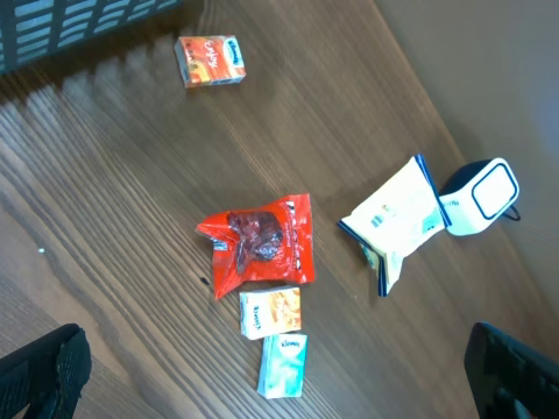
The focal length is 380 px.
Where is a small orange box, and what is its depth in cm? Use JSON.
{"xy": [209, 54], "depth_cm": 43.6}
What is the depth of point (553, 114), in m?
0.592
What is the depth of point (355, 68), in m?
0.595
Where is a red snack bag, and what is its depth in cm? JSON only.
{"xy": [262, 236], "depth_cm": 42.6}
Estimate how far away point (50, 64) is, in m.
0.375
